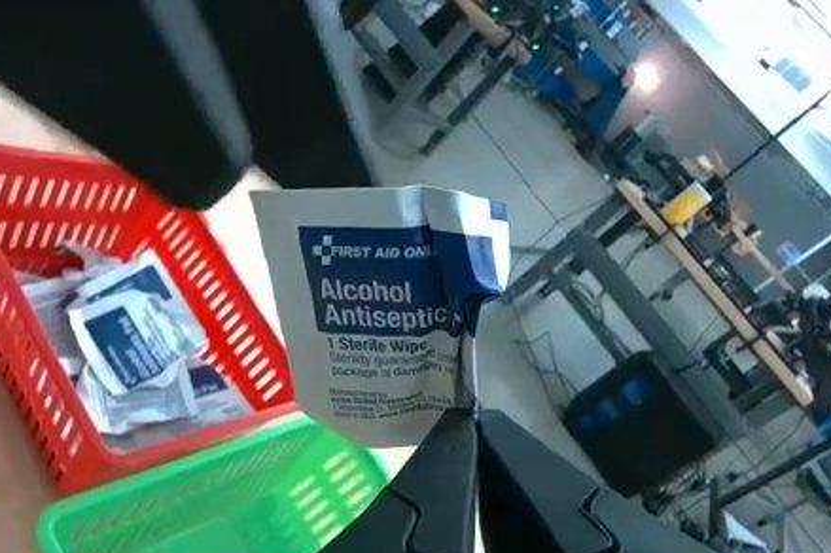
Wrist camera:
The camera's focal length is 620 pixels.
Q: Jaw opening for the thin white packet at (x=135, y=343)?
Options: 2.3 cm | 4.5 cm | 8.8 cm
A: 4.5 cm
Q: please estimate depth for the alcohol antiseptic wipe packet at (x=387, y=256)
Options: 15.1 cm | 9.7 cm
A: 9.7 cm
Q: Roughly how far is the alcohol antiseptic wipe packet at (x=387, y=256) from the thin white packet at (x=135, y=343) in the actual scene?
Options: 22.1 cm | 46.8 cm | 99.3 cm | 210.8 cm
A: 22.1 cm
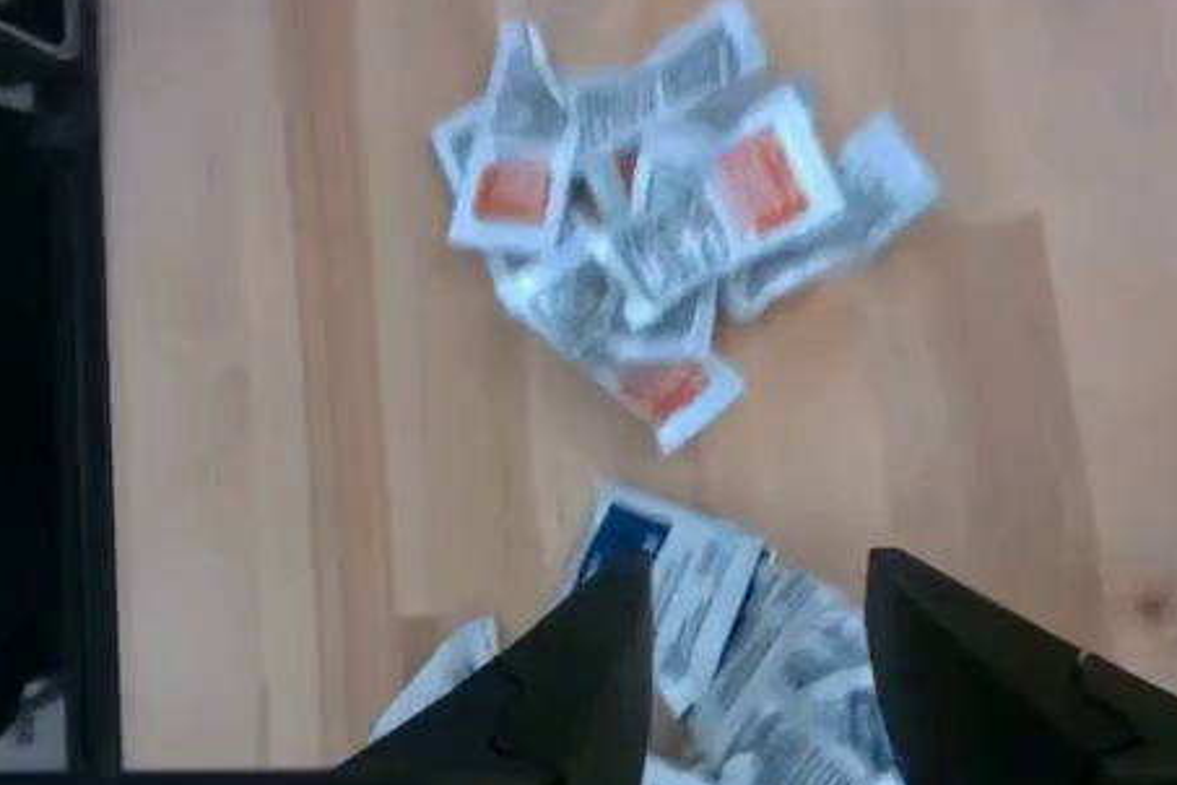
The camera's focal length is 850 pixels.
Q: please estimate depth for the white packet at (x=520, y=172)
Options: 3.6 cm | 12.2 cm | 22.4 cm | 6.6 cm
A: 22.4 cm
